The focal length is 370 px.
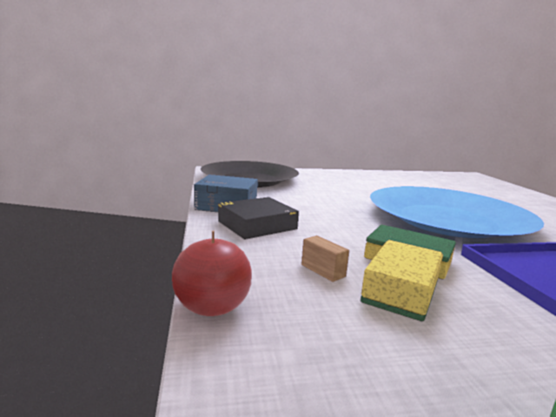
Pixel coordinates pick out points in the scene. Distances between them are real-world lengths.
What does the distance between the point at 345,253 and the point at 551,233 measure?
1.285 feet

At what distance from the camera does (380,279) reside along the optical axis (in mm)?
328

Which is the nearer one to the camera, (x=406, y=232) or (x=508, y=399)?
(x=508, y=399)

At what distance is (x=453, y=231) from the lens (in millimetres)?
490

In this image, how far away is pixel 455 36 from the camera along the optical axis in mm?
2422

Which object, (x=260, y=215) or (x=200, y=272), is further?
(x=260, y=215)

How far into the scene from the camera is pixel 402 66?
8.254ft

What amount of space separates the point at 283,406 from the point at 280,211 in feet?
0.974

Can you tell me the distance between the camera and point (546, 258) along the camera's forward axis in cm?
46.2

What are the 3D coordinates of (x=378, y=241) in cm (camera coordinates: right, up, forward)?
(11.3, -3.8, 42.3)

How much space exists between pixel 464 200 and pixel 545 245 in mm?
194

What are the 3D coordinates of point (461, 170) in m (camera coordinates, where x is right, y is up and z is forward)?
(1.303, 0.268, 2.657)

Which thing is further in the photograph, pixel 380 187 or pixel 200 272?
pixel 380 187

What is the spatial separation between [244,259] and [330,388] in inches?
4.53

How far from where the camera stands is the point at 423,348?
0.286 meters

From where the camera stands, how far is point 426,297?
0.313 meters

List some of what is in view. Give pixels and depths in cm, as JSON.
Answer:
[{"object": "plate", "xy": [456, 212], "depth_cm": 62.7}, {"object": "sponge", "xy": [401, 280], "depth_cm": 32.0}, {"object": "box", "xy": [221, 191], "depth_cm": 55.6}]

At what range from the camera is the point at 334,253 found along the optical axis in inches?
14.56
